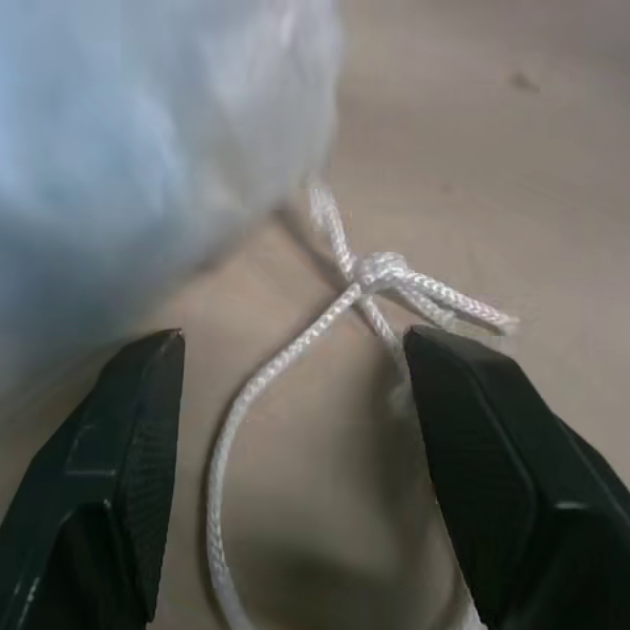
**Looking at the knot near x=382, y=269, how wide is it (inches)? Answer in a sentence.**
The knot near x=382, y=269 measures 0.4in across.

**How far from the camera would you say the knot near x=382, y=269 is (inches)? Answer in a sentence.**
In camera coordinates, the knot near x=382, y=269 has a depth of 4.2in.

